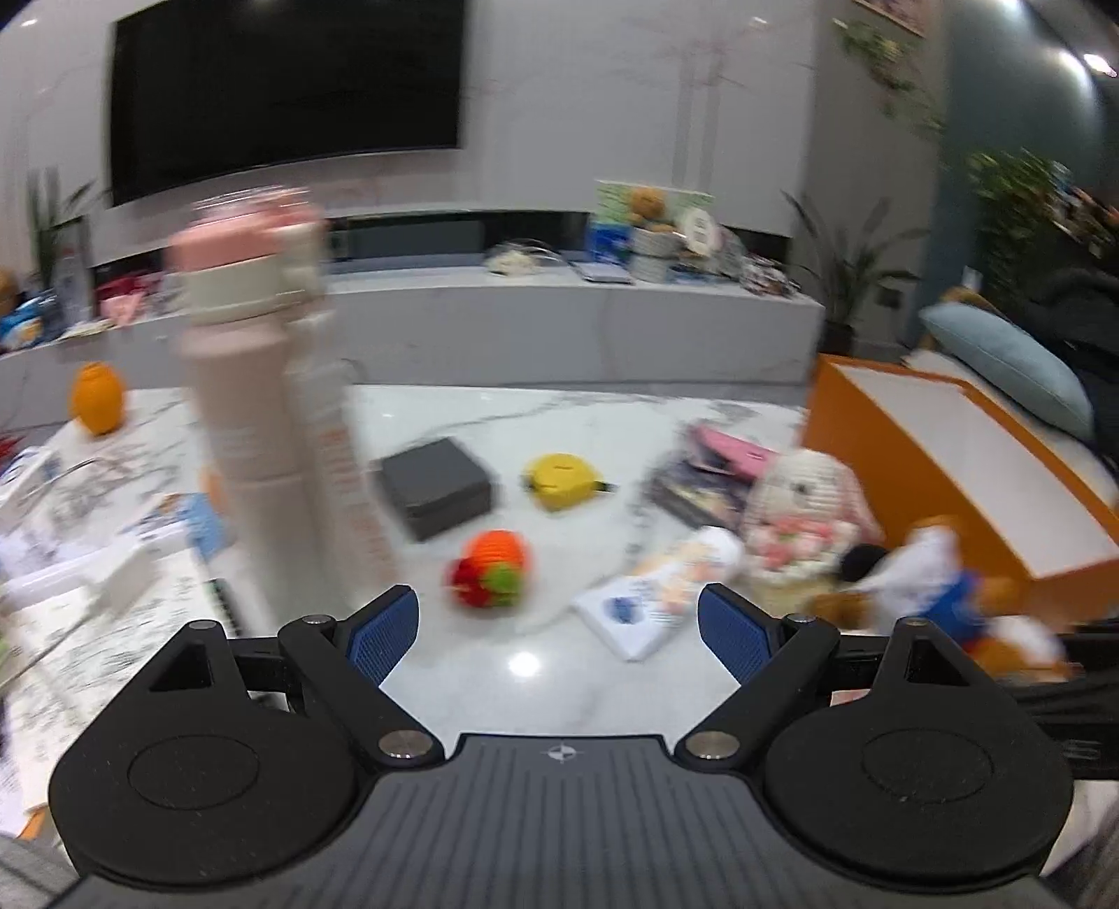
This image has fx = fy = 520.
- To swap the places of the knitted rabbit and the knitted orange fruit at <490, 560>, which way in the image must the knitted orange fruit at <490, 560> move, left or right?
- Right
- To slide the open orange box at <833, 420> to the nearest side edge of the photo, which way should it move, right or left?
- Right
- If the wrist rolled 180 degrees so the camera is upside down, would the tall pink bottle at <266, 434> show up to the right or left of the yellow tape measure?
- Right
- A robot ignoring depth compares the image sizes of the knitted rabbit and the tall pink bottle at <266, 434>. Would it overestimate or underestimate the true size of the tall pink bottle at <266, 434> relative to the knitted rabbit?
- Overestimate
- To shift the view from the tall pink bottle at <266, 434> toward the yellow tape measure, should the camera pan left or right?
- Right
